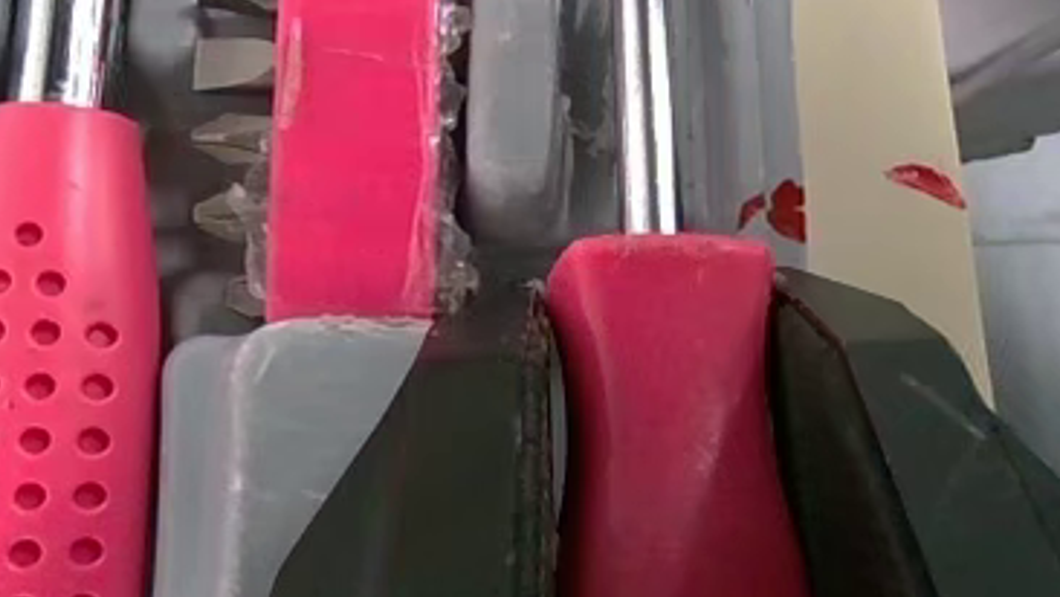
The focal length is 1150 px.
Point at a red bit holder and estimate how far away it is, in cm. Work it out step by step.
Position in the image: (357, 85)
Edges: (273, 93), (444, 103)
Size in pixels = √((444 - 273)² + (103 - 93)²) = 171 px
Real size ≈ 1.6 cm
Distance from the camera = focal length · real size / size in pixels = 1150 · 1.6 / 171 = 10.8 cm
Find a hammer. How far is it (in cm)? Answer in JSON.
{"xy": [68, 85], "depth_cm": 10.9}
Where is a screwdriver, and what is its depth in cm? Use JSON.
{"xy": [632, 27], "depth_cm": 11.7}
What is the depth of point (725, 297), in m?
0.090
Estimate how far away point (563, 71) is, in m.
0.121
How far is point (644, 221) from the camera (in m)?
0.110
